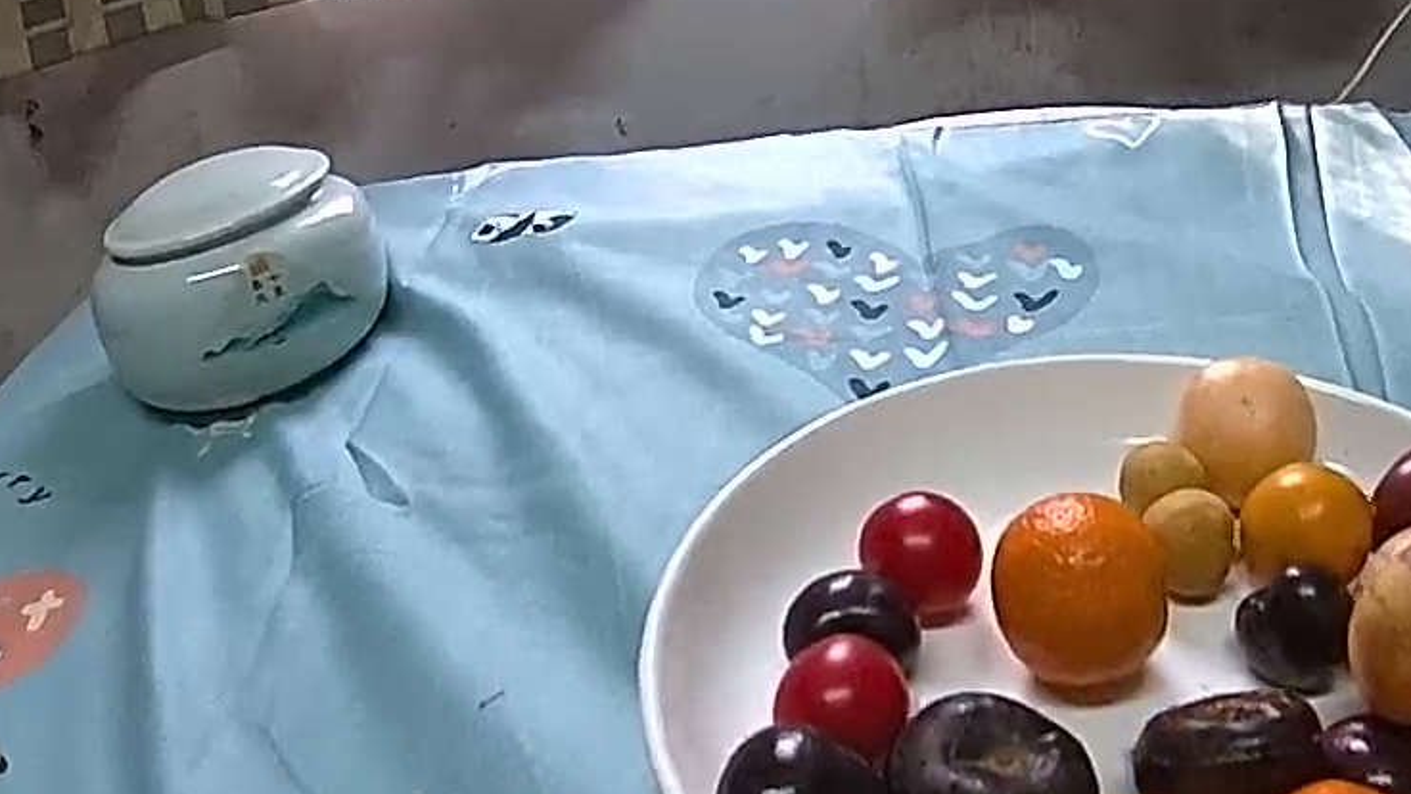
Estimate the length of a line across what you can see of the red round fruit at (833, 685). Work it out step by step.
True size: about 2.8 cm
Edge pixels: (789, 668), (909, 715)
Apparent size = sqrt((909 - 789)^2 + (715 - 668)^2) = 129 px
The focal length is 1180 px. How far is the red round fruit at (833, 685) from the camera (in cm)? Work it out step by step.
Distance = focal length * true size / apparent size = 1180 * 2.8 / 129 = 25.6 cm
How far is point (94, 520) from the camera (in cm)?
39.5
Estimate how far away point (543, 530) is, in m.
0.365
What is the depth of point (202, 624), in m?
0.335
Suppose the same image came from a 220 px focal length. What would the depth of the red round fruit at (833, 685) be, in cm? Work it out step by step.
Distance = focal length * true size / apparent size = 220 * 2.8 / 129 = 4.8 cm
